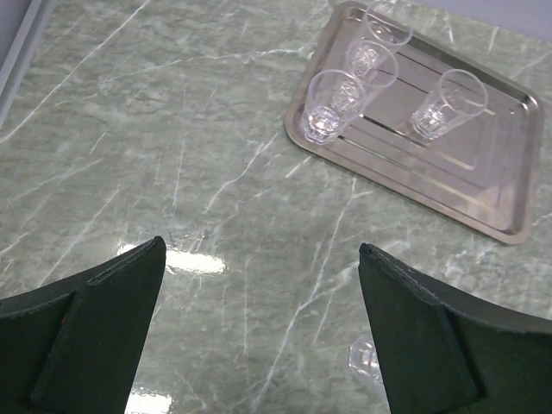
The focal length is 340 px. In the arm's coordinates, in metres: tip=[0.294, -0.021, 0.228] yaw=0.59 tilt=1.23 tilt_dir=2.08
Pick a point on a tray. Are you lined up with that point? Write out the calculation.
Tray: pixel (476, 172)
Where the gripper would land if lowered straight down: (226, 293)
Error right in the picture ~ 0.325 m
Error up in the picture ~ 0.166 m
Picture right, in the arm's axes = (cos(yaw), sin(yaw)) = (cos(0.59), sin(0.59)) = (0.831, 0.556)
Picture up, in the arm's axes = (-sin(yaw), cos(yaw)) = (-0.556, 0.831)
Move = error right * picture right + error up * picture up = 0.325 * (0.831, 0.556) + 0.166 * (-0.556, 0.831) = (0.178, 0.319) m
Target = tip + move = (0.294, -0.021) + (0.178, 0.319) = (0.472, 0.298) m
Length of the move = sqrt(0.178**2 + 0.319**2) = 0.365 m
Lined up (within 0.02 m)? 0.365 >= 0.02, so no
